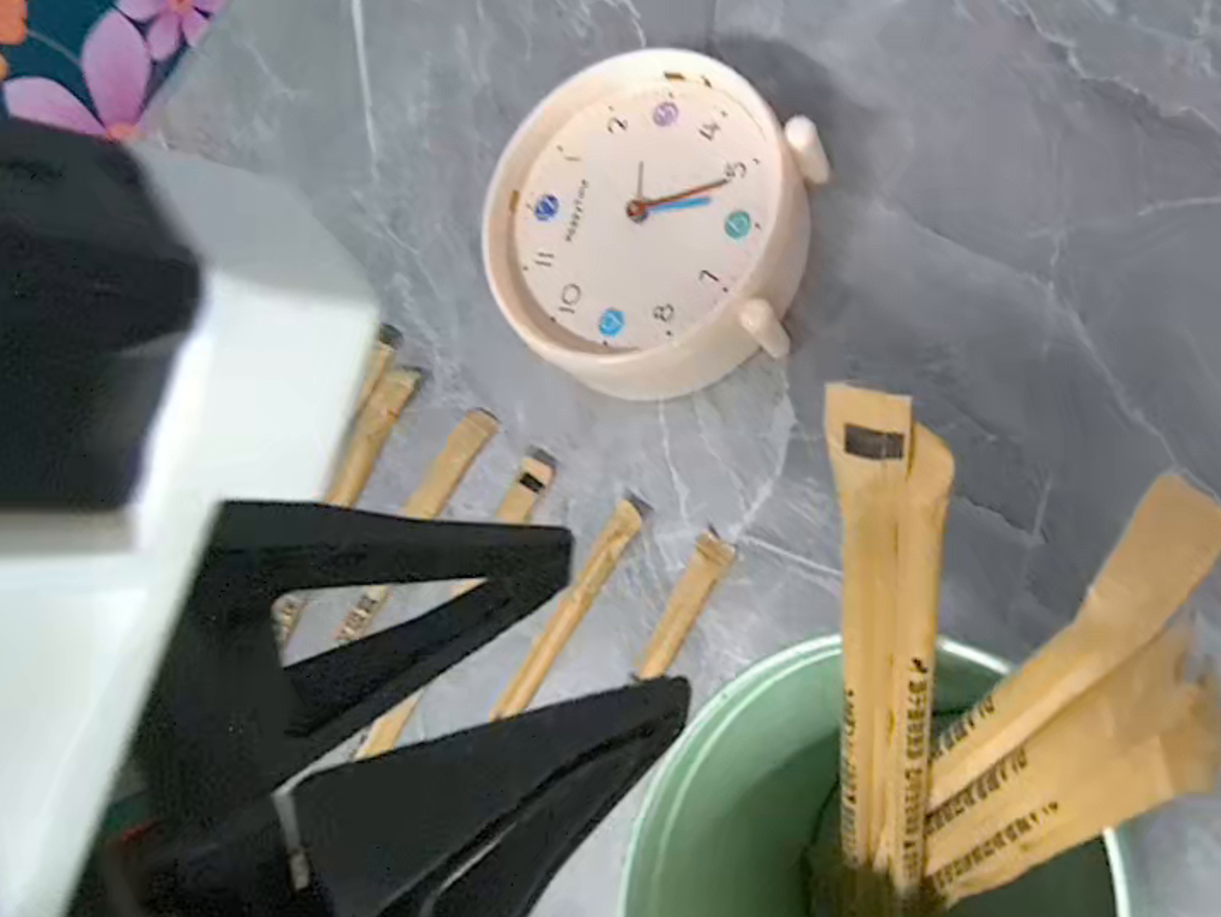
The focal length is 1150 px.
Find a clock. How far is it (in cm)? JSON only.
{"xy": [643, 236], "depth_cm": 43.7}
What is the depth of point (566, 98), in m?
0.46
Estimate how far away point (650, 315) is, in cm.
42.6
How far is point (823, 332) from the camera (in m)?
0.43
